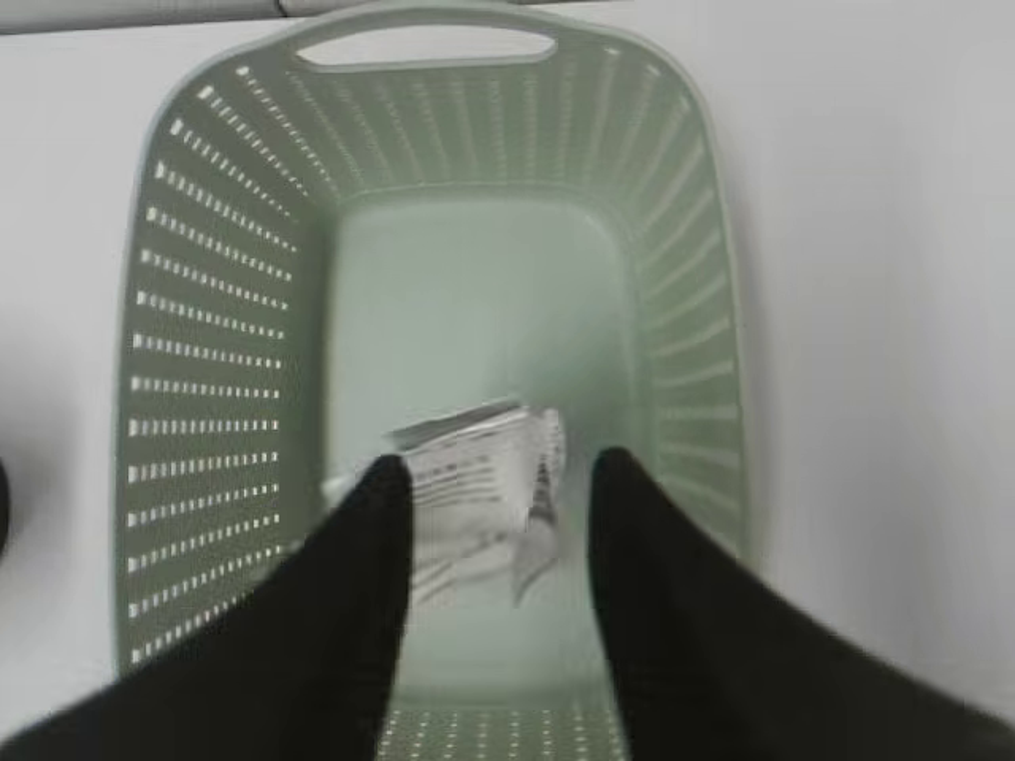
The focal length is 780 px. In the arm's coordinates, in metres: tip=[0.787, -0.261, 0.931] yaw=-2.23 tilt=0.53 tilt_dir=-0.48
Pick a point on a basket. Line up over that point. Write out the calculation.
Basket: pixel (375, 249)
Going straight down, the gripper lands at: (538, 467)
Error right in the image ≈ -0.058 m
Error up in the image ≈ 0.076 m
Image right, in the arm's axes = (cos(yaw), sin(yaw)) = (cos(-2.23), sin(-2.23)) = (-0.612, -0.790)
Image up, in the arm's axes = (-sin(yaw), cos(yaw)) = (0.790, -0.612)
Move = error right · image right + error up · image up = -0.058 · (-0.612, -0.790) + 0.076 · (0.790, -0.612) = (0.096, -0.001) m
Goal = tip + move = (0.787, -0.261) + (0.096, -0.001) = (0.883, -0.262) m
Length of the move = √(0.096² + (-0.001)²) = 0.096 m
Lined up before moving (within 0.02 m)? 0.096 ≥ 0.02, so no
